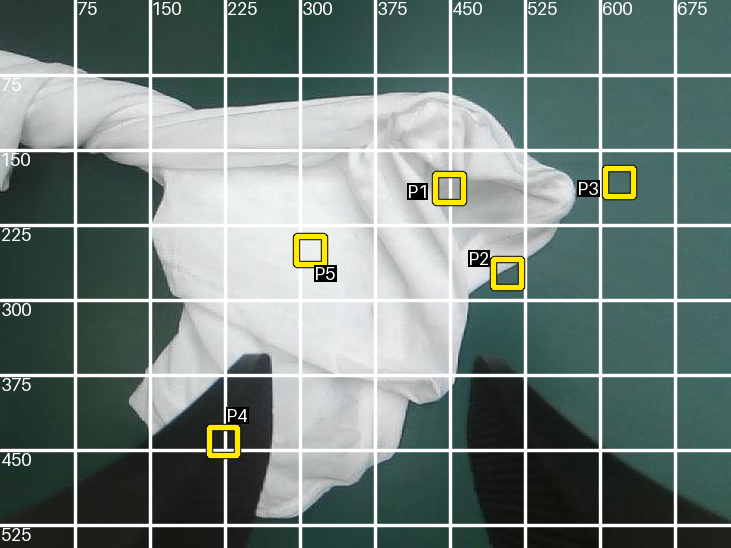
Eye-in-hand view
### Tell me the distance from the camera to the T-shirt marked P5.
Around 32 centimetres.

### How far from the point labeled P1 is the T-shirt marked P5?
Around 9 centimetres.

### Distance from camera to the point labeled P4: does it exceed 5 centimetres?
Yes.

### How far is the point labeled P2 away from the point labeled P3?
Around 8 centimetres.

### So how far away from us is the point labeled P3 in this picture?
Around 30 centimetres.

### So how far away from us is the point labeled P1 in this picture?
Around 31 centimetres.

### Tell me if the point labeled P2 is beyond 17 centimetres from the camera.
Yes.

